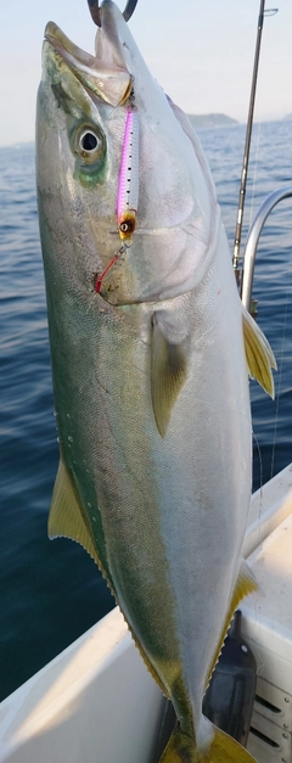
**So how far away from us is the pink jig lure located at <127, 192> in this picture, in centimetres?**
83.3 cm.

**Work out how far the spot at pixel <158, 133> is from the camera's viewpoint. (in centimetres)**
84.2 cm.

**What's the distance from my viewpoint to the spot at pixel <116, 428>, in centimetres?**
87.9 cm.

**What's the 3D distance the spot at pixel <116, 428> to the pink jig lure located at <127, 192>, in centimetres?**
21.9 cm.

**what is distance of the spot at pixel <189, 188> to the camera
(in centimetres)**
85.5 cm.

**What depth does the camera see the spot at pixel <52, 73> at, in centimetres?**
85.2 cm.

